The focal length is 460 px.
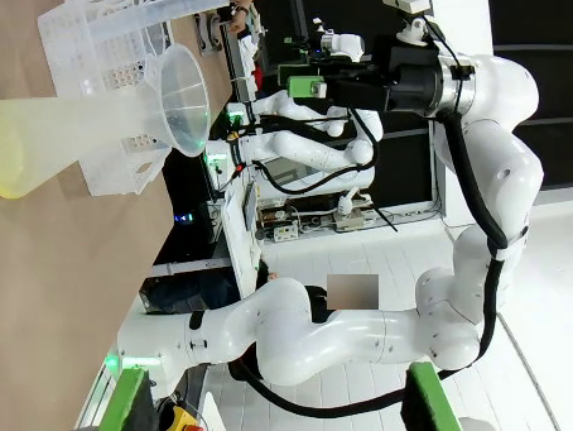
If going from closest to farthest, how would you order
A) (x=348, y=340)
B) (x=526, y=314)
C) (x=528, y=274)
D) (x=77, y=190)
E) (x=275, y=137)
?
(x=77, y=190) < (x=348, y=340) < (x=275, y=137) < (x=526, y=314) < (x=528, y=274)

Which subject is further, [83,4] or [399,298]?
[399,298]

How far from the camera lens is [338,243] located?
472.4cm

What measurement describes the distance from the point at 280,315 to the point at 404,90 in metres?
0.490

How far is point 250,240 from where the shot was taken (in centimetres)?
238.2

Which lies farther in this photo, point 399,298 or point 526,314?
point 399,298

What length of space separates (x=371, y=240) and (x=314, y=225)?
0.689 meters

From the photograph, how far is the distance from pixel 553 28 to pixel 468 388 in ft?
11.408

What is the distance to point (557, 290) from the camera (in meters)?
3.324

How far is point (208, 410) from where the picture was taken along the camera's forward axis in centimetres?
121.2

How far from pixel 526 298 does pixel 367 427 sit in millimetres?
1736

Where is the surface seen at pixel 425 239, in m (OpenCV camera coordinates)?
(1.416, 0.231, 4.496)

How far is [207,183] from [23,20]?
1.491m

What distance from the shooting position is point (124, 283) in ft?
2.190

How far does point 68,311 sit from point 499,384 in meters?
2.956

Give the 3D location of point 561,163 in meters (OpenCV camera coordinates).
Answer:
(3.016, -0.617, 4.400)

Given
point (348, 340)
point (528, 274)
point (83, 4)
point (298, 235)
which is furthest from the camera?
point (298, 235)

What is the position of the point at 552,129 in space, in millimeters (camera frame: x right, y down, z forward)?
(2794, -948, 4219)

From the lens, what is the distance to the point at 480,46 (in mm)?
3823

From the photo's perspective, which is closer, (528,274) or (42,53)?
(42,53)

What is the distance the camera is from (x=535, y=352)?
2.833 m

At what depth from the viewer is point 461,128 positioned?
1.742ft

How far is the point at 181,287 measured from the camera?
2579 millimetres
